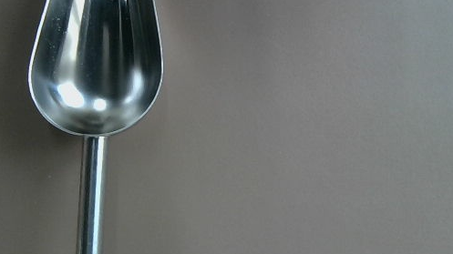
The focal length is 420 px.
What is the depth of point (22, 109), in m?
0.34
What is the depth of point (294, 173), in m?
0.34
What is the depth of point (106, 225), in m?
0.35
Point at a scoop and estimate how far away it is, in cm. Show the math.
Location: (95, 78)
Endpoints: (30, 94), (136, 122)
Apparent size = sqrt((136 - 30)^2 + (122 - 94)^2) = 110 px
True size: about 7.7 cm
Depth = focal length * true size / apparent size = 420 * 7.7 / 110 = 29.4 cm
